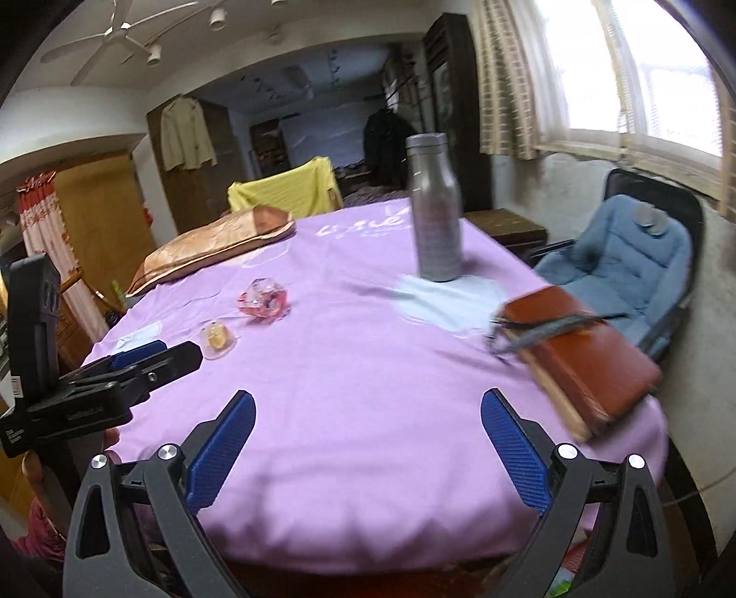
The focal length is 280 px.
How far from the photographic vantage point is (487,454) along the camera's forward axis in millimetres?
170

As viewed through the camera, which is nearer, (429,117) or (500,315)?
(500,315)

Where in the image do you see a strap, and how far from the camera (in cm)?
(554,330), 19.5 cm

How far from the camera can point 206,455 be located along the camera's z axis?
0.222ft

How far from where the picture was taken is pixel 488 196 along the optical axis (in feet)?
5.679

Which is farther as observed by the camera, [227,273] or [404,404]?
[227,273]

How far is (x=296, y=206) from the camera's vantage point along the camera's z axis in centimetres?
140.0

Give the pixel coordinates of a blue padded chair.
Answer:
[621,266]

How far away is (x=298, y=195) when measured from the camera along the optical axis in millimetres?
1377

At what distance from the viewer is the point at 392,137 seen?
2201 mm

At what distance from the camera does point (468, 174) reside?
5.381 ft

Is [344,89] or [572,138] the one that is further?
[344,89]

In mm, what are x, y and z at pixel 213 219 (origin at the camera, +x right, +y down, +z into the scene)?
(-1452, -876, 2238)

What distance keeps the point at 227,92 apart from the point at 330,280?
12.277 ft

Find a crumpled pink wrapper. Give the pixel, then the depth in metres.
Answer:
[265,298], 0.390 metres

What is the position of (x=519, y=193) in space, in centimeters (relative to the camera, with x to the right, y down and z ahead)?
(88.4, -70.8, 140.0)

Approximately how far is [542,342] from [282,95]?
4.988m

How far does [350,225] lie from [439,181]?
441 millimetres

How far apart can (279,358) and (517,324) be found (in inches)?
10.22

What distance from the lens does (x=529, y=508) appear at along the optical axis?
0.444 ft
